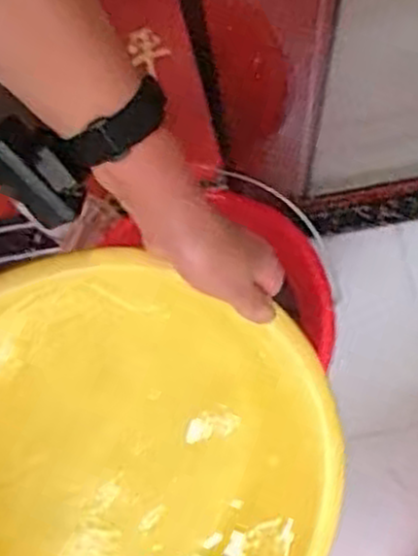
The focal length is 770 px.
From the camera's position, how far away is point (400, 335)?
1.162 m

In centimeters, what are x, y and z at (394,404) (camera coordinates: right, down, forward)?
(27.4, 18.3, 114.1)

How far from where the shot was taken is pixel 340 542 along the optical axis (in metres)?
1.151

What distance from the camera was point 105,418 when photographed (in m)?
0.659

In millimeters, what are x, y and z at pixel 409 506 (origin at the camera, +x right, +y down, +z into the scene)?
(288, 321, 1125)

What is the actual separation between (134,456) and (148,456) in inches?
0.42

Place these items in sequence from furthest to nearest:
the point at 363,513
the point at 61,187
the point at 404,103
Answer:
the point at 363,513 → the point at 404,103 → the point at 61,187

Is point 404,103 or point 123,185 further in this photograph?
point 404,103

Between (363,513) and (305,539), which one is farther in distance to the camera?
(363,513)

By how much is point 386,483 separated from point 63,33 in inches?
35.75

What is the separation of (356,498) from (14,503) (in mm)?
628

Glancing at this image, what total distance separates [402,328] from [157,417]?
60.5 centimetres

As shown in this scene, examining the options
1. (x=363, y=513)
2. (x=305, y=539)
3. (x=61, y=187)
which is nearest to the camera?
(x=61, y=187)

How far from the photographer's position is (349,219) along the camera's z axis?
120.0 centimetres

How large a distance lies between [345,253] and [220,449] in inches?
23.38

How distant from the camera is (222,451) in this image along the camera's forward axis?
65.0cm

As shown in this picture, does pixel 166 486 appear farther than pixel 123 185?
Yes

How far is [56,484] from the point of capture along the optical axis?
0.655 meters

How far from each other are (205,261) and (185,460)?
0.688 feet

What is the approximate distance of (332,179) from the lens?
3.570 feet

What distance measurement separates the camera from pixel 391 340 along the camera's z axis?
1.161 m

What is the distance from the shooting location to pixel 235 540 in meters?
0.632

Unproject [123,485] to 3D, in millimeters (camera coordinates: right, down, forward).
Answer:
(-64, 161, 648)
